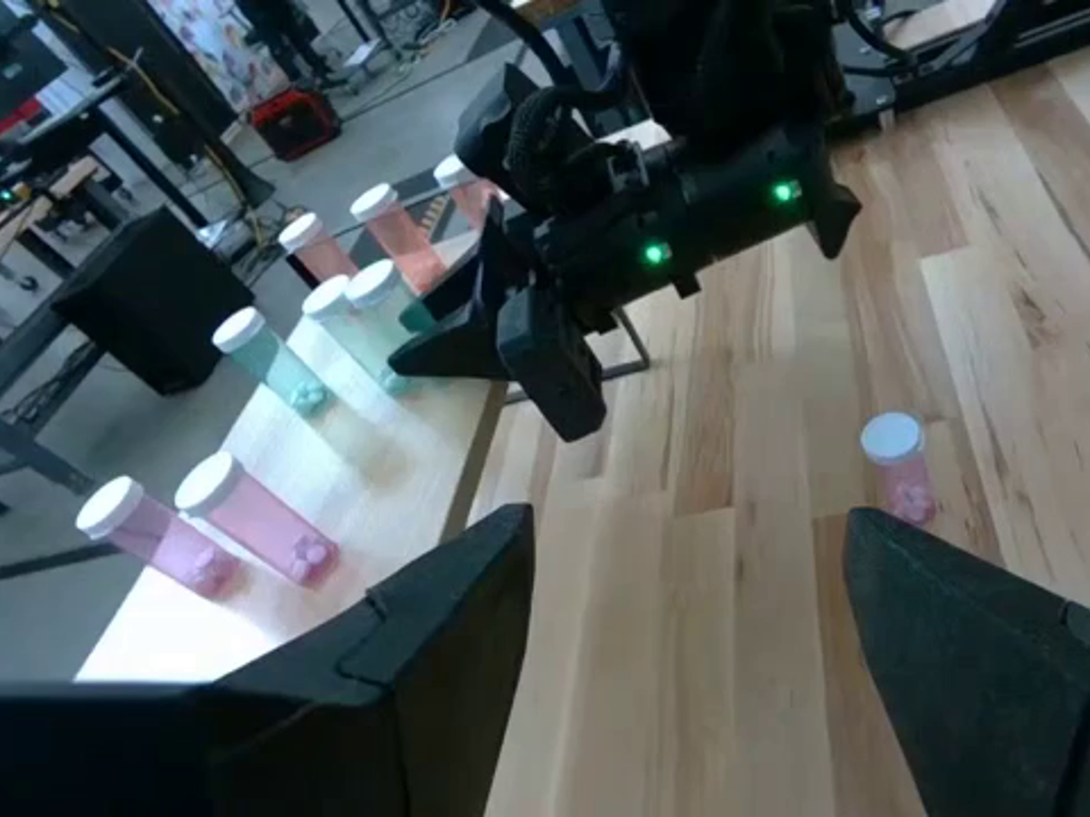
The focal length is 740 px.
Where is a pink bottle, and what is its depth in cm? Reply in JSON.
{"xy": [225, 498], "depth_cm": 27.9}
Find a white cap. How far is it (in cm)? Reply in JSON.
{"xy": [891, 439], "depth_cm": 33.5}
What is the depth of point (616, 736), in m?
0.36
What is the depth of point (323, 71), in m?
5.13
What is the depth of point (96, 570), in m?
2.44
